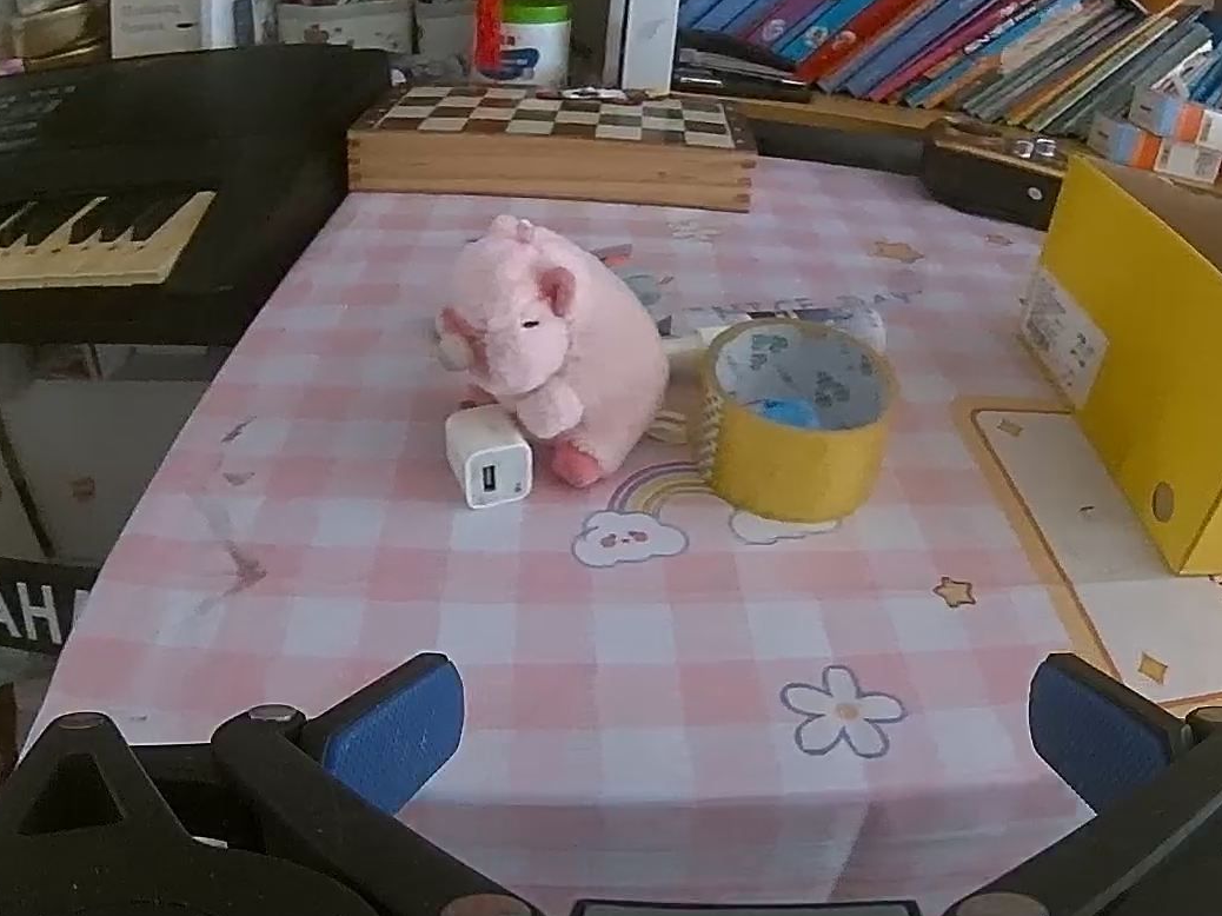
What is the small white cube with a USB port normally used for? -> It is used to charge devices such as phones from a wall socket.
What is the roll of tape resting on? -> The checked tablecloth.
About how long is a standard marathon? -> About 42.2 kilometres.
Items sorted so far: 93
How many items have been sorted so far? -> 93 items.
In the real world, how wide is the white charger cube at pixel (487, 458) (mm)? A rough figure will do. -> about 33 mm
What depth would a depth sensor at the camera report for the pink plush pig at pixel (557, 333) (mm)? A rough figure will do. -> about 306 mm
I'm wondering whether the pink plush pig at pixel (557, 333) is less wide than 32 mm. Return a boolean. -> false
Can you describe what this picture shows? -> A gripper with blue pads faces a table with a pink checked cloth, holding a pink plush toy, a white USB charger, a roll of tape, a yellow box and a chessboard, with a musical keyboard to the left and books behind.
